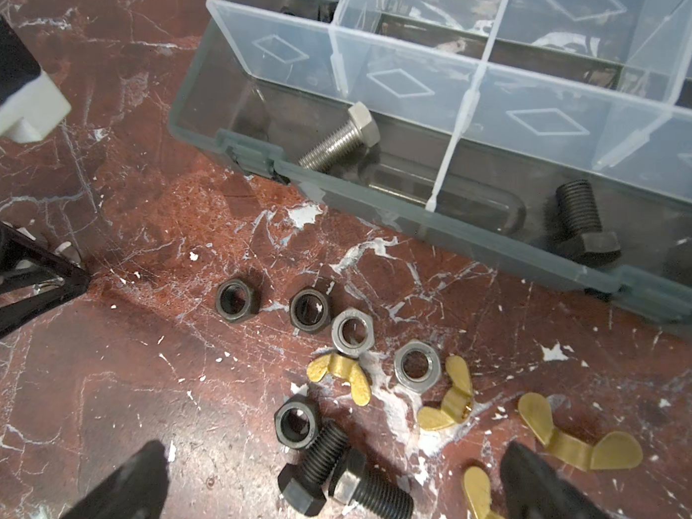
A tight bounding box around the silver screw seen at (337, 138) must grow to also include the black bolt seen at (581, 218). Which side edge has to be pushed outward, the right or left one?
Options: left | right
right
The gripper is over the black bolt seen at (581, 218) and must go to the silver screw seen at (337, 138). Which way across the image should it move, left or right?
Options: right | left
left
